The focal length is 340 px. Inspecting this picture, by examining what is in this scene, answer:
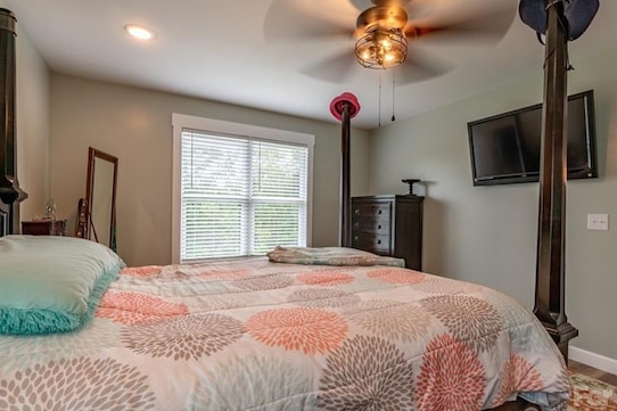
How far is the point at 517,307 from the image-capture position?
4.05 feet

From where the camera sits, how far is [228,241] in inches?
153

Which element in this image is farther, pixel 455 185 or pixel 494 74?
pixel 455 185

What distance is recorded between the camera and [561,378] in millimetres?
1123

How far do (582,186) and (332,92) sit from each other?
7.52 ft

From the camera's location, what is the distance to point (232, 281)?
154 centimetres

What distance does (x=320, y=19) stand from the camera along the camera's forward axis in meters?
2.07

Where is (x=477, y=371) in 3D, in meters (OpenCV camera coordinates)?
(0.55, 0.54, 1.05)

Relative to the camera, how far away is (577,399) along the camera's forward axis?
201 centimetres

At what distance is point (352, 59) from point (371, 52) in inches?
14.9

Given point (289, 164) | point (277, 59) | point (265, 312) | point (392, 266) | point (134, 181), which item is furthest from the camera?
point (289, 164)

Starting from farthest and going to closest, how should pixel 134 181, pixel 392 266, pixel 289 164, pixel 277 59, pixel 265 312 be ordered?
pixel 289 164 → pixel 134 181 → pixel 277 59 → pixel 392 266 → pixel 265 312

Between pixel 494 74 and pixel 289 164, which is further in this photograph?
pixel 289 164

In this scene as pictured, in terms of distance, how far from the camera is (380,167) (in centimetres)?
459

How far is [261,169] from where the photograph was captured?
405 centimetres

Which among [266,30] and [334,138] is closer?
[266,30]

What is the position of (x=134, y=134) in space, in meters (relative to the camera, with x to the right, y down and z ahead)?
(-1.70, -0.69, 3.41)

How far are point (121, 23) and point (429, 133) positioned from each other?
3092 millimetres

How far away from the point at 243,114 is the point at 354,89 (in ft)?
4.51

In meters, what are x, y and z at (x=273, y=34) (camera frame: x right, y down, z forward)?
(-0.23, -1.15, 2.30)

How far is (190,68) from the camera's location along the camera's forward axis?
292cm

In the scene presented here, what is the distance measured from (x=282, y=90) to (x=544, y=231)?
8.76 feet

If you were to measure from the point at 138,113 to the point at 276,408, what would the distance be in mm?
3394
